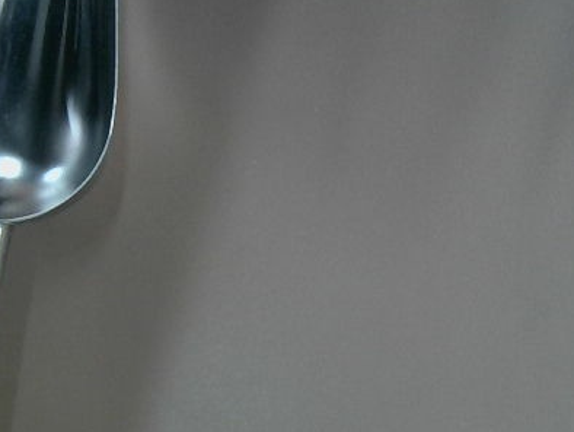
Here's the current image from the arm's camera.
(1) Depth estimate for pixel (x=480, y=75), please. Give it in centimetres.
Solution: 32.3 cm
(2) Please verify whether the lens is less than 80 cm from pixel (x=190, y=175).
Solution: yes
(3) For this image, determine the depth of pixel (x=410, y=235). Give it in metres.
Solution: 0.333 m
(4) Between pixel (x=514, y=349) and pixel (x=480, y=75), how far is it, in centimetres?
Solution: 13.8 cm
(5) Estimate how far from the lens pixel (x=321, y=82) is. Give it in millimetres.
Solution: 329 mm
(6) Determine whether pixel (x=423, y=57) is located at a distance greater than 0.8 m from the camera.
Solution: no
